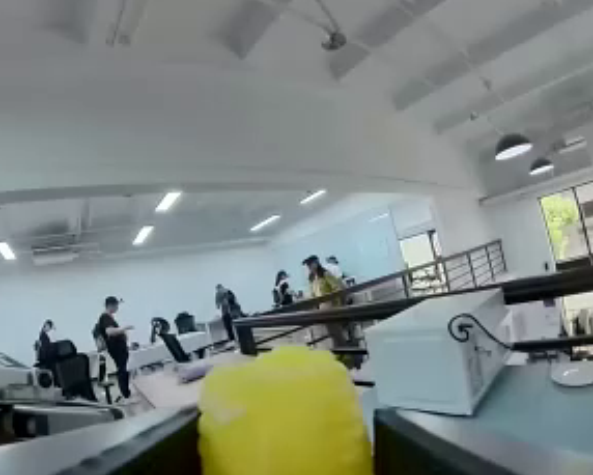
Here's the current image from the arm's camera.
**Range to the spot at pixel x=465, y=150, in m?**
6.24

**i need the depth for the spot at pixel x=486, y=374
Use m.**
0.72

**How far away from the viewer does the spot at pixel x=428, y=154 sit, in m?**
5.03

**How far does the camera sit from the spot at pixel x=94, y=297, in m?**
5.29

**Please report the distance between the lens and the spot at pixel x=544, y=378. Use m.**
0.69

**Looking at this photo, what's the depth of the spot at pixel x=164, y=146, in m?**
2.26

